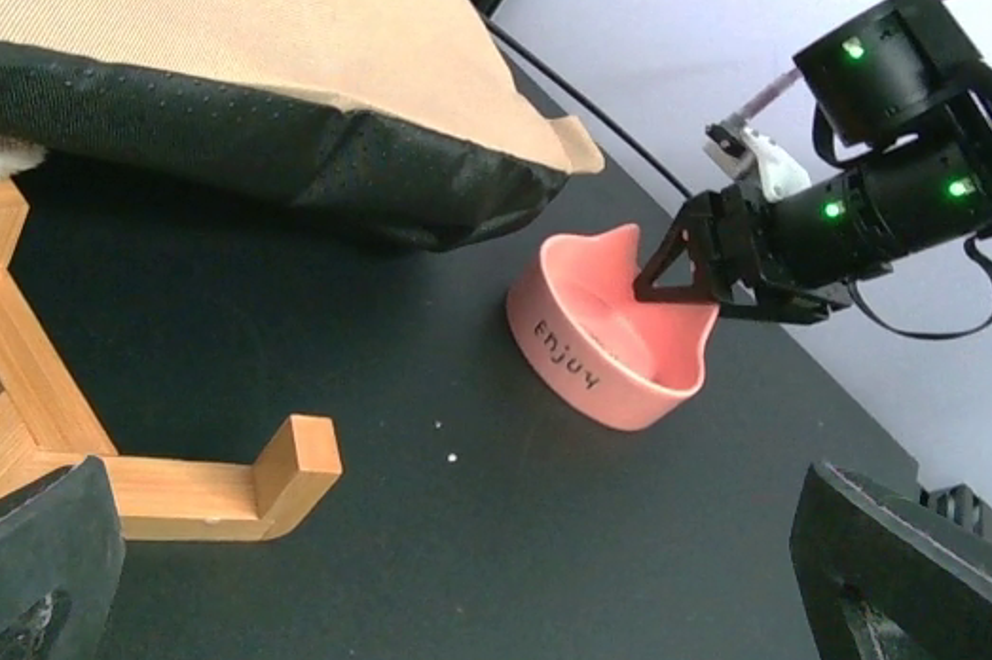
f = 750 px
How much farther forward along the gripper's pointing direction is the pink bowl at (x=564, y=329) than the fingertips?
0.277 m
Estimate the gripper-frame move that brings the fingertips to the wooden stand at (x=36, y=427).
Left: 0.124 m, down: 0.070 m, forward: 0.102 m
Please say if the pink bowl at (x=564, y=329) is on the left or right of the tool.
Right
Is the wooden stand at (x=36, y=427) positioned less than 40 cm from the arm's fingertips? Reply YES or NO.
YES
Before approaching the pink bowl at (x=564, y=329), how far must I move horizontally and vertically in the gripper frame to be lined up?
Right: 0.058 m, down: 0.140 m
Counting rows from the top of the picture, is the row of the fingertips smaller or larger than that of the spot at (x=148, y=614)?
Smaller
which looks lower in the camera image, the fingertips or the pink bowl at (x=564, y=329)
The fingertips
